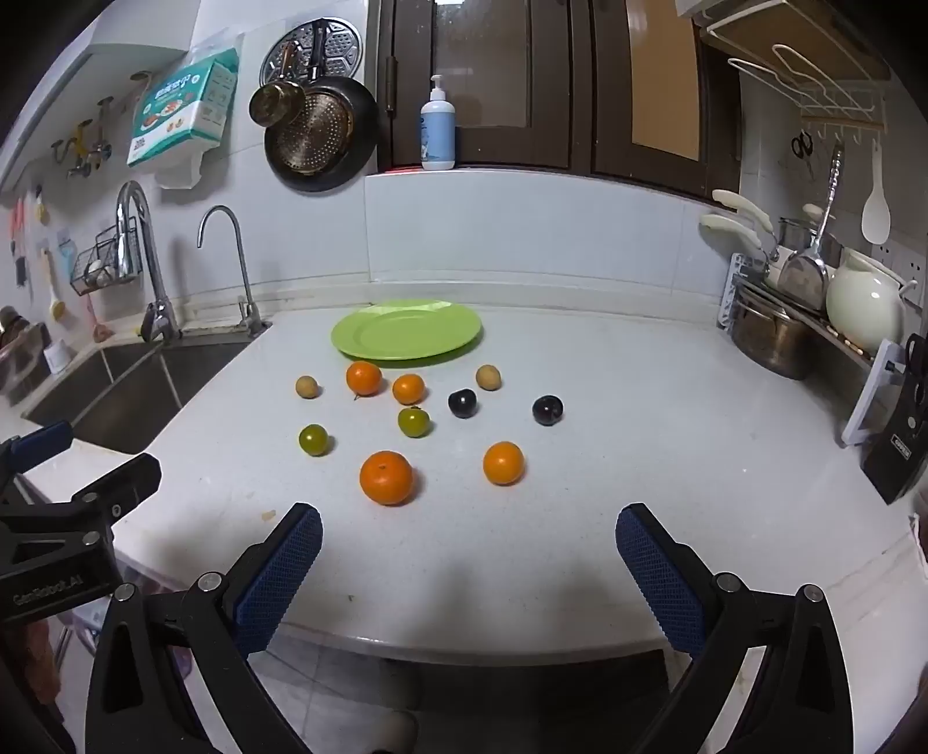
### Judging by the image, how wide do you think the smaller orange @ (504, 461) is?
3 centimetres

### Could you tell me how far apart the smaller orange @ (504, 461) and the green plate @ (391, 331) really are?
33 centimetres

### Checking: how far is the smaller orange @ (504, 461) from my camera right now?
27 centimetres

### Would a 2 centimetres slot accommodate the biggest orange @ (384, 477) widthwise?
no

